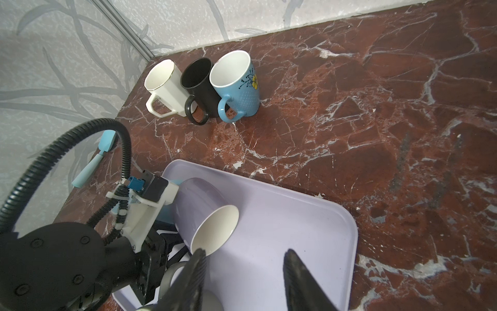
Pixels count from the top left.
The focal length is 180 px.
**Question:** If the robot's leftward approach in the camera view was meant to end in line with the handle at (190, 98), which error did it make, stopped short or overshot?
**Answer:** Stopped short.

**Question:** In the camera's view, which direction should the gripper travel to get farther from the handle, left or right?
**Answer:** Right.

